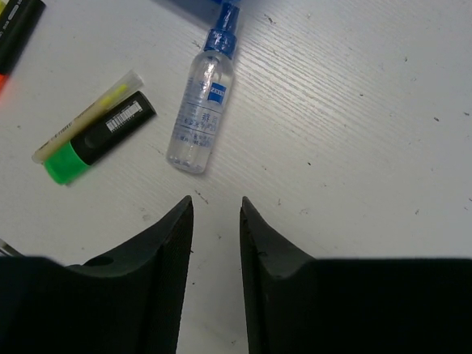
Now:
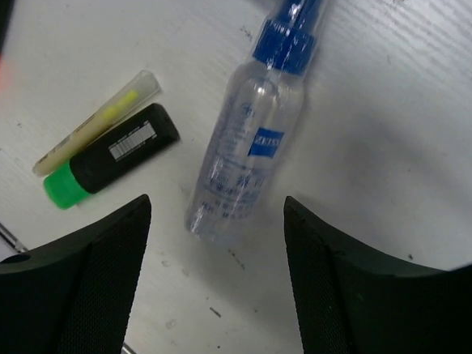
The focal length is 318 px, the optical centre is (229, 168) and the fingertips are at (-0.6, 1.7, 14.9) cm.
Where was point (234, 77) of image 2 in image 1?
[194, 61]
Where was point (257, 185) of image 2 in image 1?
[213, 122]
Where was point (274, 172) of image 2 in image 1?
[222, 118]
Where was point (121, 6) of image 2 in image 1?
[115, 35]
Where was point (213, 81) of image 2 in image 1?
[177, 75]
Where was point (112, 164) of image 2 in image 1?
[108, 136]
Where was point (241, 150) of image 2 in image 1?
[203, 97]
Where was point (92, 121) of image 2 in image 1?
[92, 107]
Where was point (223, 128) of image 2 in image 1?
[191, 88]
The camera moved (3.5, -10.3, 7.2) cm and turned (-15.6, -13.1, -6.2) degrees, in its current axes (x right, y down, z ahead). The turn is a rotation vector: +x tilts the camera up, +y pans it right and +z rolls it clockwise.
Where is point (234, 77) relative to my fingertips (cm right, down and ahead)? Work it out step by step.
Same point in image 1: (194, 61)
Lens distortion: small
Without the rotation = (194, 61) rotated by (15.6, 13.1, 6.2) degrees = (286, -49)
Shift in y = -49 - 77 = -126 px
Pixels from centre = -49 - 168 = -217 px
Depth = (focal length * move down - pixels from centre * move ahead) / shift = (318 * (-10.3) - (-217) * 7.2) / (-126) = (-3275.4 - (-1562.4)) / (-126) = -1713 / (-126) = 13.6 cm
Right of the camera = (x - centre x) * depth / focal length = (234 - 229) * 13.6 / 318 = 0.2 cm
Down from the camera = (y - centre y) * depth / focal length = (77 - 168) * 13.6 / 318 = -3.9 cm
From the fingertips = (right, down, depth) - fingertips = (0.2, -3.9, 13.6) - (-0.6, 1.7, 14.9) = (0.8, -5.6, -1.3) cm
If I closed now, would that point be between the fingertips? no
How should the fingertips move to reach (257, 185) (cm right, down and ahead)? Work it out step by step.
Same point in image 1: (213, 122)
Lens distortion: small
Without the rotation = (213, 122) rotated by (15.6, 13.1, 6.2) degrees = (299, 28)
Shift in y = 28 - 185 = -157 px
Pixels from centre = 28 - 168 = -140 px
Depth = (focal length * move down - pixels from centre * move ahead) / shift = (318 * (-10.3) - (-140) * 7.2) / (-157) = (-3275.4 - (-1008)) / (-157) = -2267.4 / (-157) = 14.4 cm
Right of the camera = (x - centre x) * depth / focal length = (257 - 229) * 14.4 / 318 = 1.3 cm
Down from the camera = (y - centre y) * depth / focal length = (185 - 168) * 14.4 / 318 = 0.8 cm
From the fingertips = (right, down, depth) - fingertips = (1.3, 0.8, 14.4) - (-0.6, 1.7, 14.9) = (1.9, -0.9, -0.5) cm
If I closed now, would that point be between the fingertips? yes
